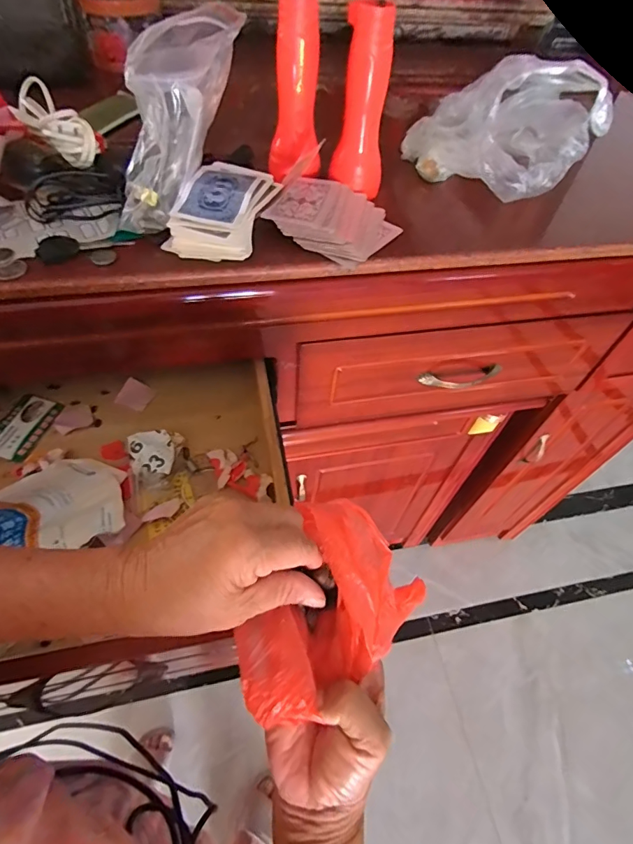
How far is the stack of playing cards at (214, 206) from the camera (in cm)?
38.7
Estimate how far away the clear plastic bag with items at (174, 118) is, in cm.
33.9
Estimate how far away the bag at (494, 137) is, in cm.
41.7
